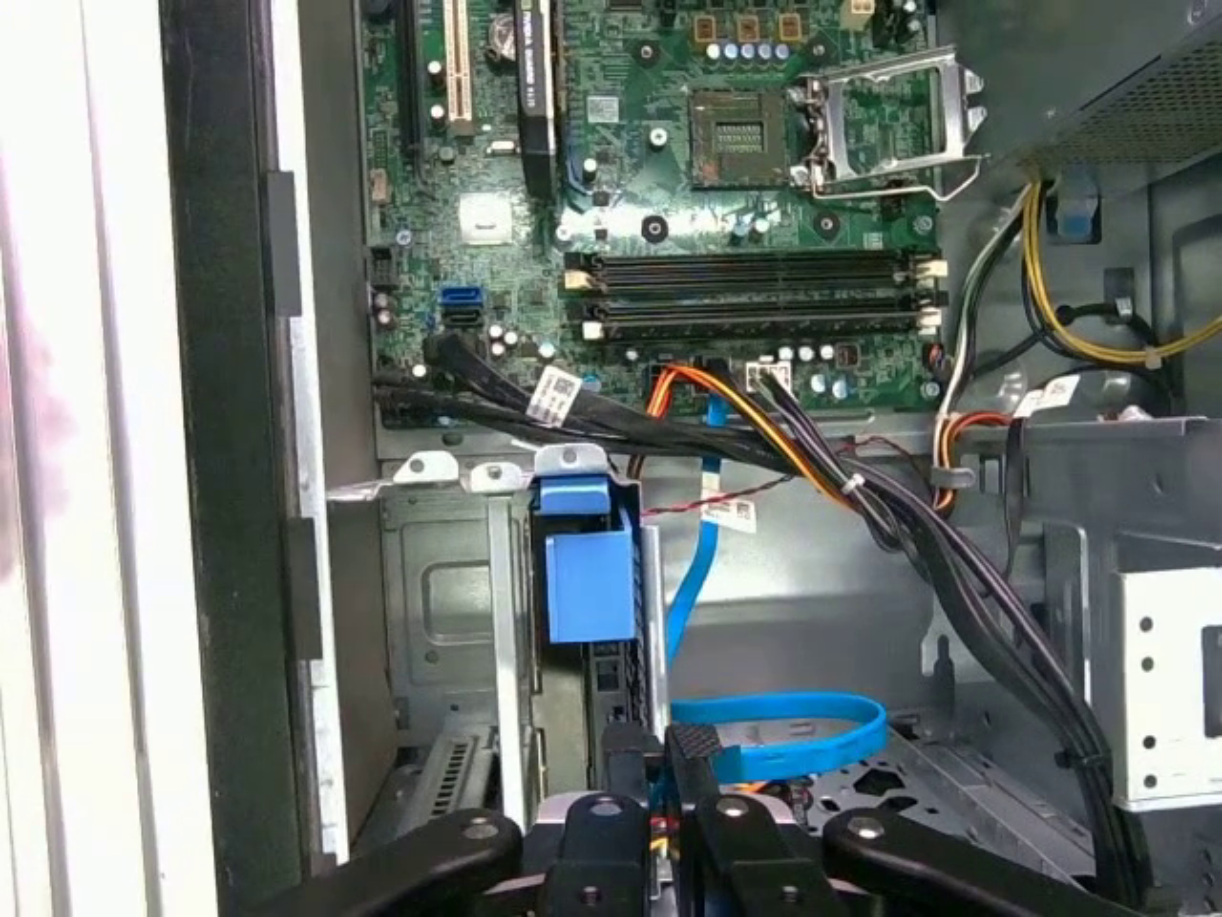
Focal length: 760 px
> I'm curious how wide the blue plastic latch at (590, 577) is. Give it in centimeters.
Just about 2.1 cm.
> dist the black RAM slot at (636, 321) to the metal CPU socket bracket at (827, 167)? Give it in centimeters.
11.0 cm
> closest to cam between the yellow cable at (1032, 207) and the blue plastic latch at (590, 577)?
The blue plastic latch is nearer.
